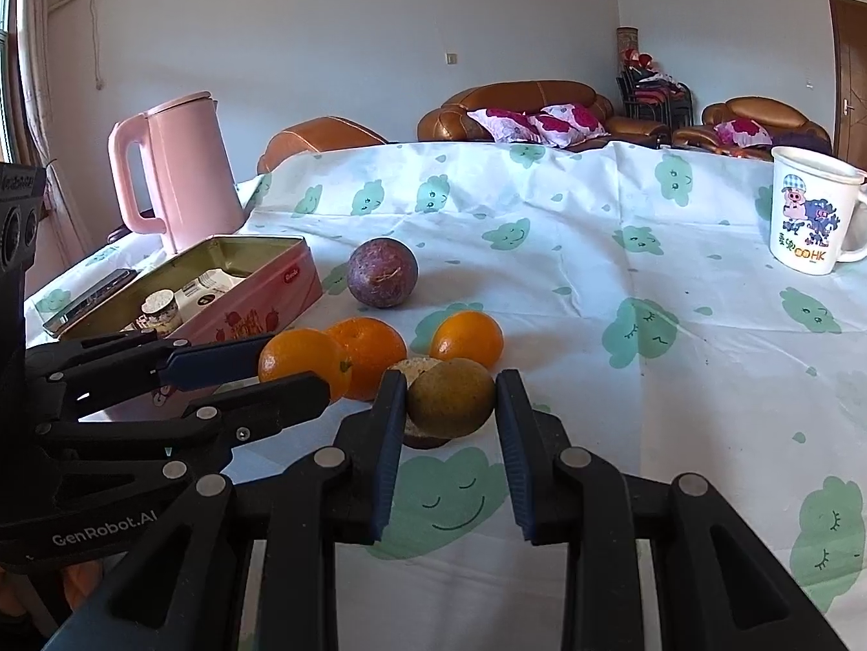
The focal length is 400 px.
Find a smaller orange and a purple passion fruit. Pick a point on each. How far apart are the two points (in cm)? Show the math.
Smaller orange: at (465, 339), depth ≈ 19.8 cm
Purple passion fruit: at (381, 272), depth ≈ 25.9 cm
Gap across the image ≈ 6.3 cm
Depth gap = 25.9 − 19.8 = 6.1 cm
Distance = √(gap across the image² + depth gap²) = √(6.3² + 6.1²) = 8.8 cm
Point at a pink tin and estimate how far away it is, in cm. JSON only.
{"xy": [229, 297], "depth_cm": 22.8}
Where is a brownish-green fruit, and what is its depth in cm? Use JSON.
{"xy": [451, 396], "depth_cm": 11.0}
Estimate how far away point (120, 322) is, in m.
0.263
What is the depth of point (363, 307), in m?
0.286
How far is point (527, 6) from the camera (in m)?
2.969
